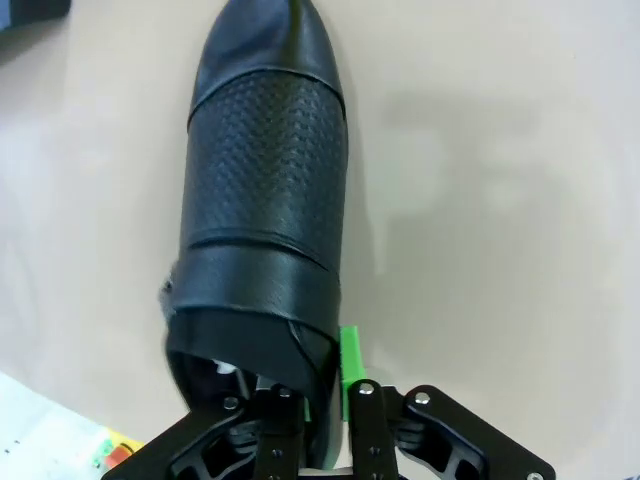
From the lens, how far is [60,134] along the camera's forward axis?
0.736 ft

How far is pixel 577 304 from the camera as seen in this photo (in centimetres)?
18.2

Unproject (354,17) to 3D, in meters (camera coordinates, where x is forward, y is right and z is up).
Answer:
(0.166, 0.018, 0.122)

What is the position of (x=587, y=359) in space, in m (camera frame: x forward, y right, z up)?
(0.189, 0.180, -0.076)

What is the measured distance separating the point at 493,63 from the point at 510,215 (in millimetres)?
83

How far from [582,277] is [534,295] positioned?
3.4 cm

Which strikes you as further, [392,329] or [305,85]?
[392,329]

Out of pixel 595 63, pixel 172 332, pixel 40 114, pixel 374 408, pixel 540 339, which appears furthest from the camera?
pixel 40 114

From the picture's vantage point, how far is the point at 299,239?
120mm

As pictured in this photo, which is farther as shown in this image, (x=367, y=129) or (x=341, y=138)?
(x=367, y=129)

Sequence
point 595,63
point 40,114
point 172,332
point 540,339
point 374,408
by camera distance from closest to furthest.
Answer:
point 374,408 → point 172,332 → point 595,63 → point 540,339 → point 40,114

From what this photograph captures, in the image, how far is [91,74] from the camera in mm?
205

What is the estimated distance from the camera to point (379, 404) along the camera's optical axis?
95 mm

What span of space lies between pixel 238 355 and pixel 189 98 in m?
0.16

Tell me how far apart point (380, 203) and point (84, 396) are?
0.36 metres

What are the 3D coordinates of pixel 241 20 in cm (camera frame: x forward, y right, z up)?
(14.6, -3.7, 10.7)

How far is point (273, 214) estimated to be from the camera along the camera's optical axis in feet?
0.39

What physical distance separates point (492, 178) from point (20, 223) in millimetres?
387

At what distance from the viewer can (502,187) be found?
17.6 cm

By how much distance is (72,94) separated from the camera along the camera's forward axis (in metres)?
0.21

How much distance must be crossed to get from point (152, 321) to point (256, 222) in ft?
0.60

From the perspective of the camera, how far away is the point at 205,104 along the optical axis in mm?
138

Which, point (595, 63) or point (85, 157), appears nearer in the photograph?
point (595, 63)
